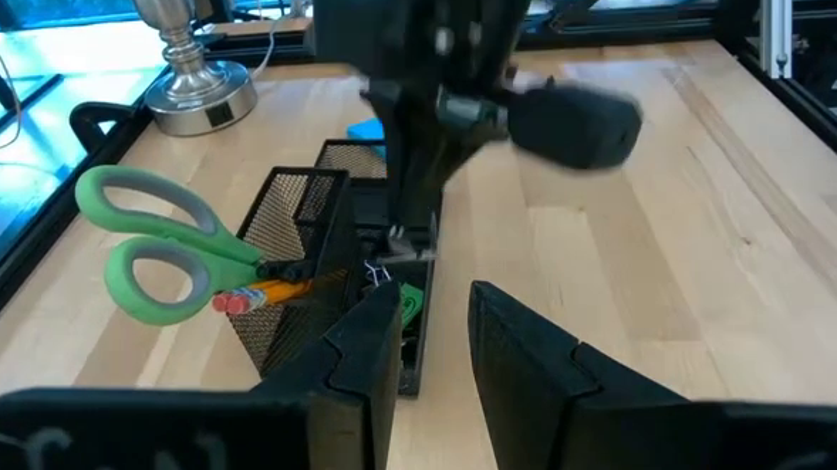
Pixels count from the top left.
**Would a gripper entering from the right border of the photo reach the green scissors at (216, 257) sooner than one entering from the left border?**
no

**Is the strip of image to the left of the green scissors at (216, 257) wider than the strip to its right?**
no

